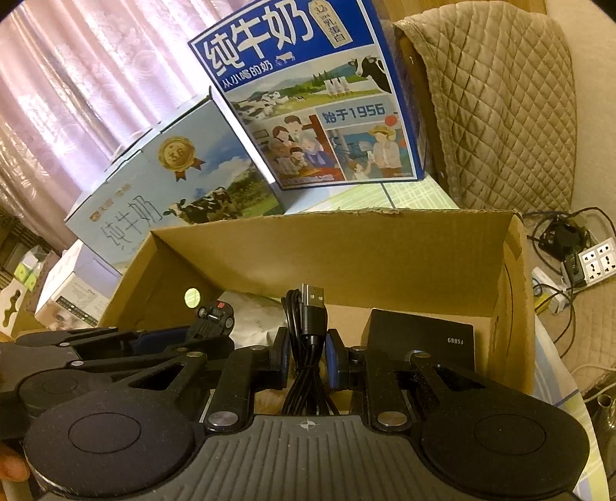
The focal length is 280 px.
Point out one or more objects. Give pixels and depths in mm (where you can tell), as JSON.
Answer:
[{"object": "car", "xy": [214, 318]}, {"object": "quilted chair", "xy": [501, 96], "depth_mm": 336}, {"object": "power strip", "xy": [597, 262]}, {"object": "black box", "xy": [420, 339], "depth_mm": 178}, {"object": "coiled black USB cable", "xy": [306, 324]}]

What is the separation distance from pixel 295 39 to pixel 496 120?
1.147 ft

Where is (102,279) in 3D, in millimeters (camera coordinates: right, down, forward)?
(-374, 23, 428)

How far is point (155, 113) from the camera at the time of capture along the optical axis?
3.261ft

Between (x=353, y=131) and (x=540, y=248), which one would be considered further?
(x=540, y=248)

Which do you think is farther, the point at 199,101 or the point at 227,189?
the point at 227,189

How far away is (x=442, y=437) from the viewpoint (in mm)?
48

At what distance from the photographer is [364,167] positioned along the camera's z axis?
14.21 inches

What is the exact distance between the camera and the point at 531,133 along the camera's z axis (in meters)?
0.39

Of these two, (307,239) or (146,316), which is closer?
(307,239)

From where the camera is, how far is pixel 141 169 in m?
0.30

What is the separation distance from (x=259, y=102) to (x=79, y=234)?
1.033 feet

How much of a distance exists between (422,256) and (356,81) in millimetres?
211

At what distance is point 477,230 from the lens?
14.2 centimetres

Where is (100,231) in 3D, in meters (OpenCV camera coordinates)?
(-0.294, -0.050, 0.331)

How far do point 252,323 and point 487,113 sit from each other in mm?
470

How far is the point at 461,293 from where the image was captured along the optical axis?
0.20m

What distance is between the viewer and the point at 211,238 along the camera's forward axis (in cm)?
25.3
